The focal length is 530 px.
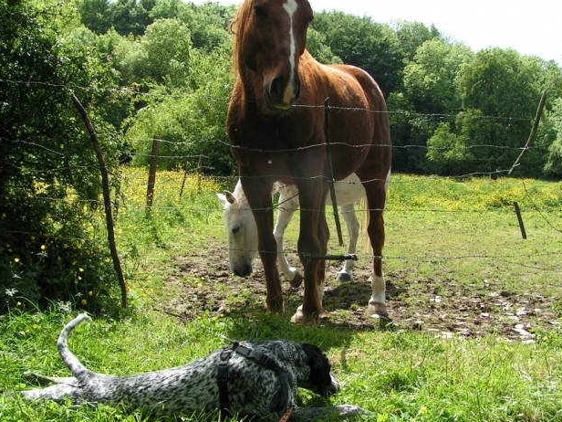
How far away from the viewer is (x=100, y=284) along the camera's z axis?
5.14 meters

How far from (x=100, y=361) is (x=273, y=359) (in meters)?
1.45

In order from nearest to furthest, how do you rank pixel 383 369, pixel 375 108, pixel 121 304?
1. pixel 383 369
2. pixel 121 304
3. pixel 375 108

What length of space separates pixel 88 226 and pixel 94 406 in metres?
3.13

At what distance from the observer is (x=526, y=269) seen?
8.26 metres

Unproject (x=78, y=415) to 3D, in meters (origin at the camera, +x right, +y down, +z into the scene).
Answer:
(-1.11, 1.12, 2.90)

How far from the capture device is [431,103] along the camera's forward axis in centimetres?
5348

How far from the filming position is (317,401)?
3.29m

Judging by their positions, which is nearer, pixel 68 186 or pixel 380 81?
pixel 68 186

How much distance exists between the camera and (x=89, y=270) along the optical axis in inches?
202

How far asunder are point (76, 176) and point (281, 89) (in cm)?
256

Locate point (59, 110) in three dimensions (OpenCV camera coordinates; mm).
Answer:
(-2210, -998, 5224)

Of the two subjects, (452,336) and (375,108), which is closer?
(452,336)

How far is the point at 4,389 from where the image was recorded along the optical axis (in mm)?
3146

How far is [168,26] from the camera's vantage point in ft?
162

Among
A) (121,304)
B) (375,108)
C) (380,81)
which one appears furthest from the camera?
(380,81)

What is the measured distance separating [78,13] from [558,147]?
32493 millimetres

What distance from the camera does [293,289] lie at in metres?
7.17

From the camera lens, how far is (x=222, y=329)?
177 inches

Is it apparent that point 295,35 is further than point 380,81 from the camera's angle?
No

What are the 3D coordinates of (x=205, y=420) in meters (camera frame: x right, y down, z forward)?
(-0.41, 1.14, 2.91)

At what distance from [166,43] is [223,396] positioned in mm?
50122

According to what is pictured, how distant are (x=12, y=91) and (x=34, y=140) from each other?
483 millimetres
